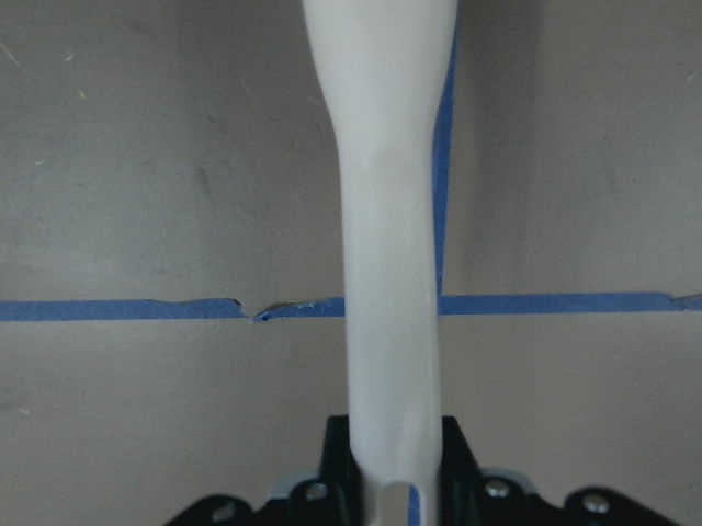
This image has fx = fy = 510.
Okay, the spot at [21, 385] versus the spot at [621, 159]: which one's closer to the camera? Use a full sentence.
Answer: Looking at the spot at [21, 385] and the spot at [621, 159], the camera sits closer to the spot at [621, 159].
Okay, the spot at [187, 456] versus the spot at [593, 93]: which one's closer to the camera? Use a full sentence.
Answer: Looking at the spot at [187, 456] and the spot at [593, 93], the camera sits closer to the spot at [593, 93].
Okay, the spot at [555, 292] versus the spot at [366, 250]: which one's closer to the camera? Use a full sentence.
Answer: Looking at the spot at [555, 292] and the spot at [366, 250], the camera sits closer to the spot at [366, 250].
